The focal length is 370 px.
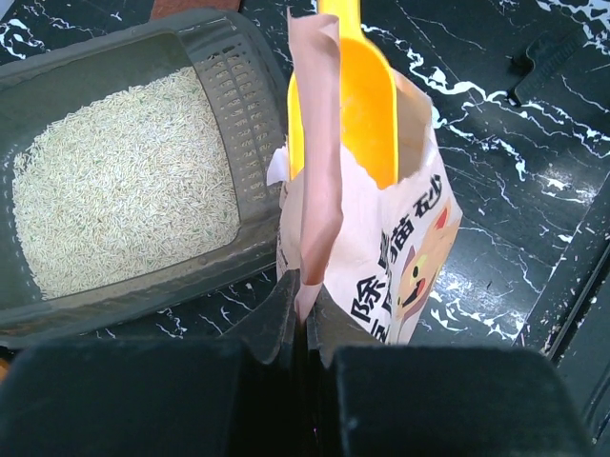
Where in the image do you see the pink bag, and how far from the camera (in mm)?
(410, 257), 233 mm

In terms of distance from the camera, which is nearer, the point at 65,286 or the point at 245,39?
the point at 245,39

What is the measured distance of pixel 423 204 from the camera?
0.218 metres

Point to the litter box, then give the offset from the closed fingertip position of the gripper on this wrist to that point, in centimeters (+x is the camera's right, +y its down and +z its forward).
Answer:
[243, 114], offset (-5.4, -12.4, 18.2)

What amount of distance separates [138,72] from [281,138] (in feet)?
0.643

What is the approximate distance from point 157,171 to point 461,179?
0.319 meters

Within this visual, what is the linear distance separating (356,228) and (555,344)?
325 millimetres

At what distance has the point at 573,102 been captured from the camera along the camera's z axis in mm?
388

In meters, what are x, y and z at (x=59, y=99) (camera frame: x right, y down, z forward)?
(-0.262, -0.141, 0.390)

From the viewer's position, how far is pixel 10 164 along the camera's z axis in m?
0.417

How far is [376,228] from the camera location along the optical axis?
181mm

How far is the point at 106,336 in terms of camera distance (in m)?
0.403

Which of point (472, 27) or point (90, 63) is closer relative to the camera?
point (90, 63)

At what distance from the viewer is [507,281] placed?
373mm

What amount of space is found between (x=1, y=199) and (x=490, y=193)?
1.740 feet

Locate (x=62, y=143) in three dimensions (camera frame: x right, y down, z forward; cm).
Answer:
(-27.5, -10.0, 41.4)

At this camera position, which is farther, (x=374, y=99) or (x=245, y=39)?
(x=245, y=39)

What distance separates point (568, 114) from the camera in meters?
0.387

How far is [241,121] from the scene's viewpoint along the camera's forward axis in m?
0.333
